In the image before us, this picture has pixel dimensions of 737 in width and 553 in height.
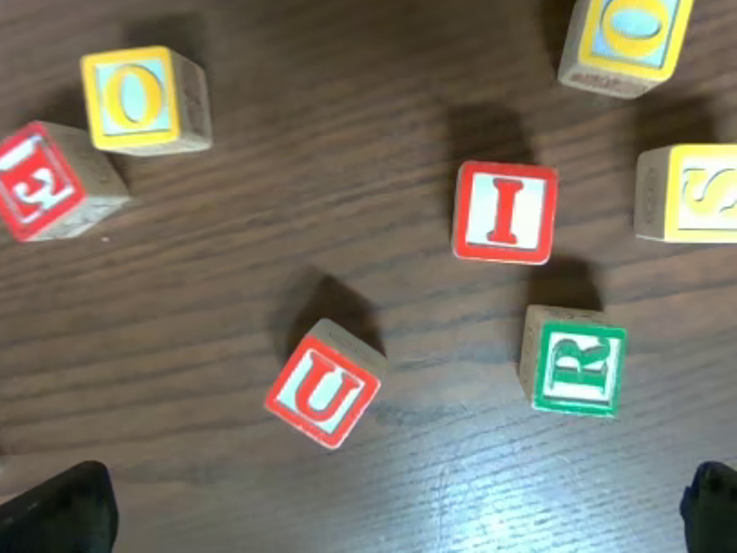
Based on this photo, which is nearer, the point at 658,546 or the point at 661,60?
the point at 661,60

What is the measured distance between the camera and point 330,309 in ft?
0.735

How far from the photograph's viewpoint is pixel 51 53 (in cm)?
22.4

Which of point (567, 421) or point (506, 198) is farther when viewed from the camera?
point (567, 421)

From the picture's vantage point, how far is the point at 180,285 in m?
0.229

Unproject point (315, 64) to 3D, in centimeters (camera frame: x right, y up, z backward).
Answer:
(-1.9, 7.6, -21.4)

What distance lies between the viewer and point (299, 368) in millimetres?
196

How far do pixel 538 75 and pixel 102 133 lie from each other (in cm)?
14.9

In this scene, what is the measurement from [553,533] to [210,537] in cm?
13.8

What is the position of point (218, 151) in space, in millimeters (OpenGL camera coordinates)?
(-55, 46, -222)

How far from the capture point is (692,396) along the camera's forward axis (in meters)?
0.213

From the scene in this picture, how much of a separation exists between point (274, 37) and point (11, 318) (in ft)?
0.495

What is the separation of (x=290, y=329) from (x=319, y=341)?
35mm

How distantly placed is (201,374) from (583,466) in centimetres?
15.2

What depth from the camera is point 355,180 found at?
217 mm

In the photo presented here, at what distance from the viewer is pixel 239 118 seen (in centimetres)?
21.9

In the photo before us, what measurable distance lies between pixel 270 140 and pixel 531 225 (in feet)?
0.328

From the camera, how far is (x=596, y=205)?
0.209 meters

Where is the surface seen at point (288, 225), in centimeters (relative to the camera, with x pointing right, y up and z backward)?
(-2.9, 1.9, -22.2)

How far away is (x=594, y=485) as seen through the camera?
221 millimetres

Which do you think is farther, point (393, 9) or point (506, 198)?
point (393, 9)
